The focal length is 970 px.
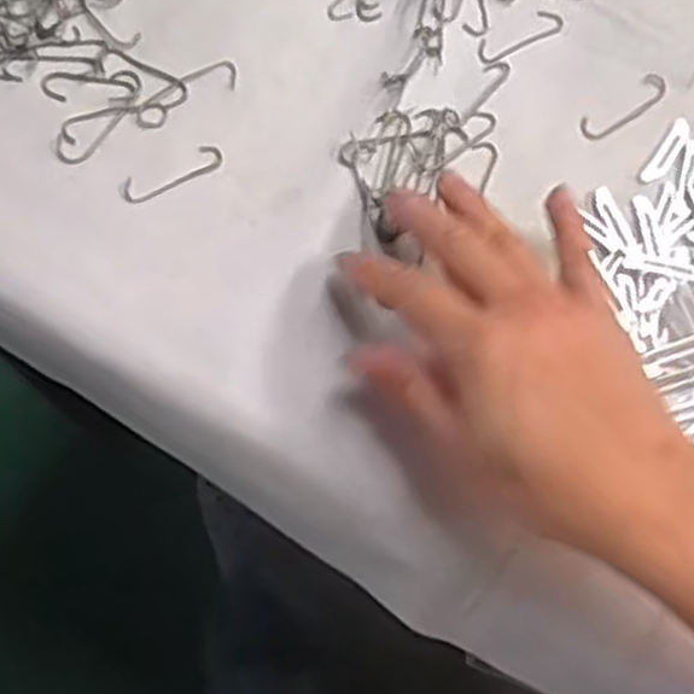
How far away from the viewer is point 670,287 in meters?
0.403

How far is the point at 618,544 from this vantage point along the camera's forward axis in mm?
301

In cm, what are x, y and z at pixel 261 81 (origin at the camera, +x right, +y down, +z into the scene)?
(-3.8, -11.7, 41.8)

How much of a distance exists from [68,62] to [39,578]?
3.048ft

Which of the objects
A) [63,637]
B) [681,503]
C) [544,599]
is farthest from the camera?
[63,637]

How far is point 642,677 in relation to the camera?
37.5 cm

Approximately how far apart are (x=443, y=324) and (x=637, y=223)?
121mm

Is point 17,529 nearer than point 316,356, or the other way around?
point 316,356

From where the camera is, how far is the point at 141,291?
1.283 ft

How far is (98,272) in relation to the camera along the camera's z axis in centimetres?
39.3

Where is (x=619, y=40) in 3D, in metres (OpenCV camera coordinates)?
(0.121, -0.137, 0.436)

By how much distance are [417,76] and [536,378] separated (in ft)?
0.545

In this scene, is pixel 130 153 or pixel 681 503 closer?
pixel 681 503

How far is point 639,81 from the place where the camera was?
1.412 ft

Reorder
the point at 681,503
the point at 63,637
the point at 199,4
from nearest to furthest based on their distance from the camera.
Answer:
the point at 681,503 → the point at 199,4 → the point at 63,637

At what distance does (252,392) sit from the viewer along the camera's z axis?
0.382m

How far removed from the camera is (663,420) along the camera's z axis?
31.6cm

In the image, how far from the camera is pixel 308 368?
384 millimetres

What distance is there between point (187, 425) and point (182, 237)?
78mm

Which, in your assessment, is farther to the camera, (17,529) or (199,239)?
(17,529)

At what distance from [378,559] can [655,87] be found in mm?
236

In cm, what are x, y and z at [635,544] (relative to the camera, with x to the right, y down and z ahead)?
(8.5, 5.8, 30.0)

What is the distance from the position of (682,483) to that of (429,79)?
0.680 ft
